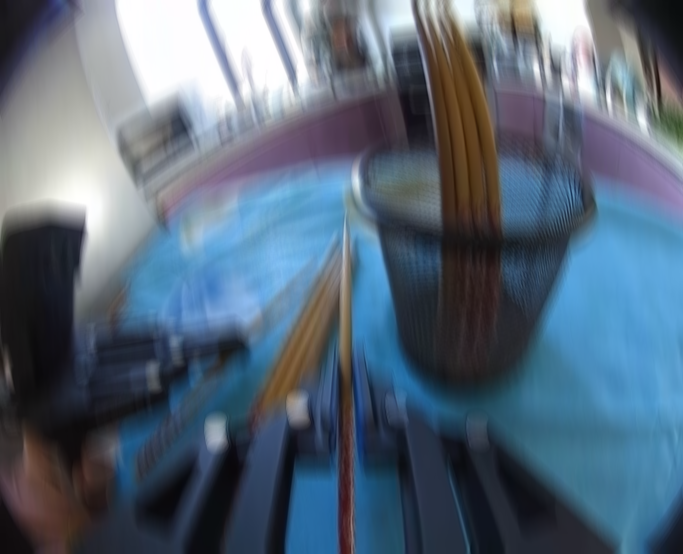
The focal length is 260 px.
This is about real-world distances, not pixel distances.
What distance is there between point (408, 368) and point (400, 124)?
That's roughly 238.9 centimeters.
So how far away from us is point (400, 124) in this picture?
It's about 190.1 centimeters away.
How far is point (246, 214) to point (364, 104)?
Roughly 166.9 centimeters in a straight line.
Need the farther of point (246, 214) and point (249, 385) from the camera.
That's point (246, 214).
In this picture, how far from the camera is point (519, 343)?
Somewhere near 9.5 centimeters.
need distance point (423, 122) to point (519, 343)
The distance is about 240.0 centimeters.
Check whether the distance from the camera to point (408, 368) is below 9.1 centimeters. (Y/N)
N.
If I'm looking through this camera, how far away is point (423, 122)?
184.3 centimeters from the camera.
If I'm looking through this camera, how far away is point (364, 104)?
144.7 centimeters, roughly.
